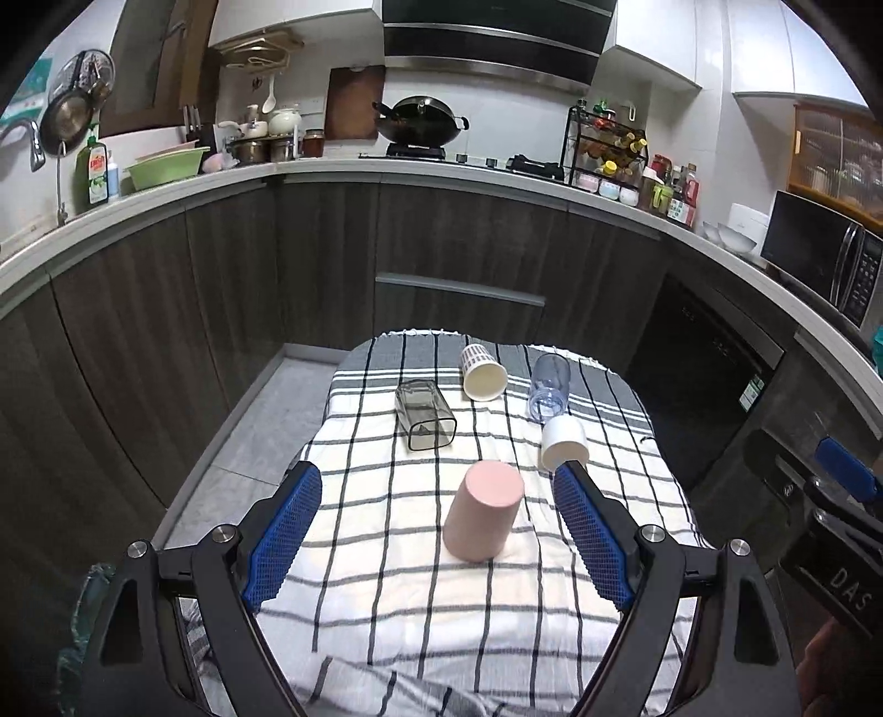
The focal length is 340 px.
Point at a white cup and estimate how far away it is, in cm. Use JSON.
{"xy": [485, 379], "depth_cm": 54.8}
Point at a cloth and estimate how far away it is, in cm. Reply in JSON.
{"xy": [378, 623], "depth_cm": 26.4}
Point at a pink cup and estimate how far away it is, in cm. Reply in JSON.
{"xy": [485, 504], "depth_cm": 28.4}
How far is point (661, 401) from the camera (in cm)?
93.3
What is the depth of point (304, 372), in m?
1.335
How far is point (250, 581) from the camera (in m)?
0.059
